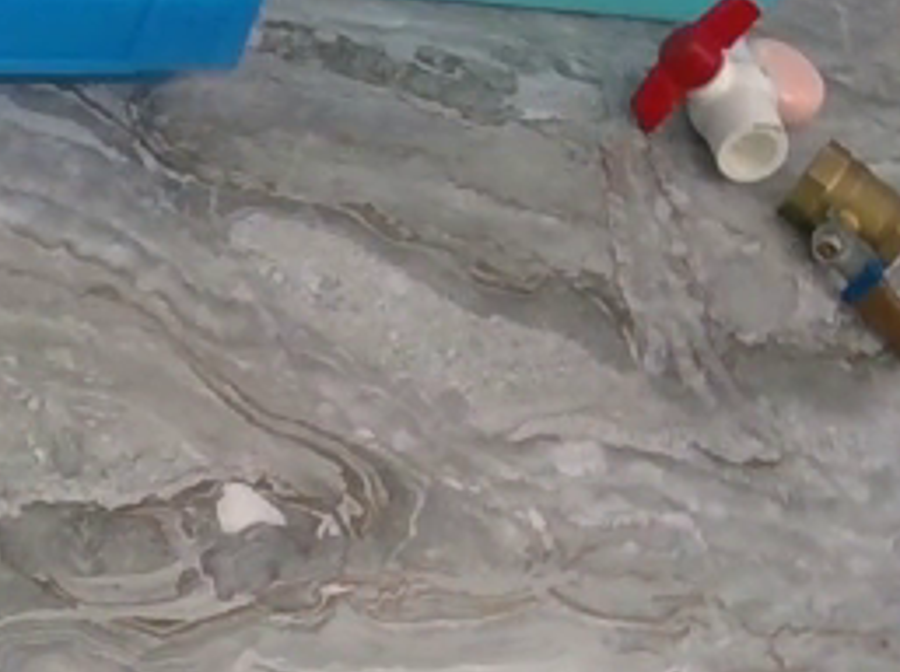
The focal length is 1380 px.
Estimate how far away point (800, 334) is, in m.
0.580
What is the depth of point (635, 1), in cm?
66.0
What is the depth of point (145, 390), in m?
0.439
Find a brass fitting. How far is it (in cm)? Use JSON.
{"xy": [859, 201], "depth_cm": 60.0}
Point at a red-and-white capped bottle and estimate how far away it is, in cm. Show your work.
Position in the image: (730, 82)
Opposite edges: (663, 43), (778, 111)
Span in pixels = √((778 - 663)² + (111 - 43)²) = 134 px
Real span ≈ 5.8 cm
Distance = focal length × real span / span in pixels = 1380 × 5.8 / 134 = 59.7 cm
